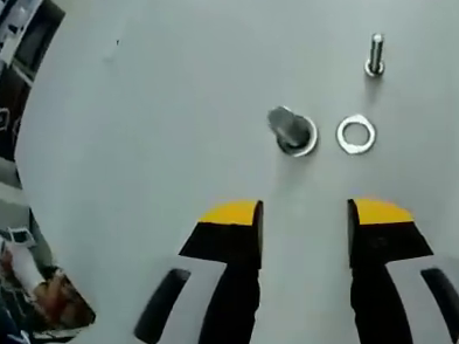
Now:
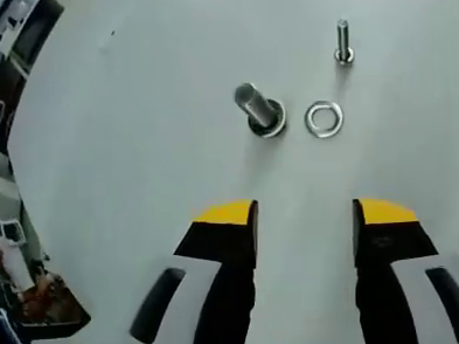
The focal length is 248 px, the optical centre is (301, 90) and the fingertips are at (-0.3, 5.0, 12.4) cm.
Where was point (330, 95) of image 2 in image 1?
[359, 108]
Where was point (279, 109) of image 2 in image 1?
[310, 127]
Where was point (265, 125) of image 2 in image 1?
[296, 145]
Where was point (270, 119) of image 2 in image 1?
[301, 139]
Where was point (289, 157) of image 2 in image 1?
[320, 173]
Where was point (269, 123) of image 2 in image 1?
[300, 142]
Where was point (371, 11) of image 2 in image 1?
[390, 13]
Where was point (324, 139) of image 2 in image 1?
[356, 155]
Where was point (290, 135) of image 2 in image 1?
[321, 151]
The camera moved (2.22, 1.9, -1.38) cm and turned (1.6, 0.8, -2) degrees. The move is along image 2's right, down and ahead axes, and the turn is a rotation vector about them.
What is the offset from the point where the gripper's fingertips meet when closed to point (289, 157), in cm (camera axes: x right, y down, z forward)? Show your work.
In image 1: (320, 173)
Lens distortion: small
Without the rotation = (320, 173) rotated by (-1.6, -0.8, 2) degrees = (314, 181)
Disparity in x = 314 − 289 = 25 px
Pixels from centre = 314 − 301 = 13 px
Depth = (focal length × move right − pixels from centre × move ahead) / disparity = (248 × 2.22 − 13 × (-1.38)) / 25 = (550.56 − (-17.94)) / 25 = 568.5 / 25 = 22.7 cm
Right of the camera ≈ -1.2 cm
Down from the camera ≈ 6.4 cm
Offset = (right, down, depth) − fingertips = (-1.2, 6.4, 22.7) − (-0.3, 5.0, 12.4) = (-0.9, 1.4, 10.3) cm
If I closed now, would that point be between the fingertips? no
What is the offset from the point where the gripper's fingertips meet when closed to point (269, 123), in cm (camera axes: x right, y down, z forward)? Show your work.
In image 1: (300, 142)
Lens distortion: small
Without the rotation = (300, 142) rotated by (-1.6, -0.8, 2) degrees = (295, 149)
Disparity in x = 295 − 269 = 26 px
Pixels from centre = 295 − 301 = -6 px
Depth = (focal length × move right − pixels from centre × move ahead) / disparity = (248 × 2.22 − (-6) × (-1.38)) / 26 = (550.56 − 8.28) / 26 = 542.28 / 26 = 20.9 cm
Right of the camera = (x − centre x) × depth / focal length = (269 − 301) × 20.9 / 248 = -2.7 cm
Down from the camera = (y − centre y) × depth / focal length = (123 − 90) × 20.9 / 248 = 2.8 cm
Offset = (right, down, depth) − fingertips = (-2.7, 2.8, 20.9) − (-0.3, 5.0, 12.4) = (-2.4, -2.2, 8.5) cm
If I closed now, would that point be between the fingertips? no
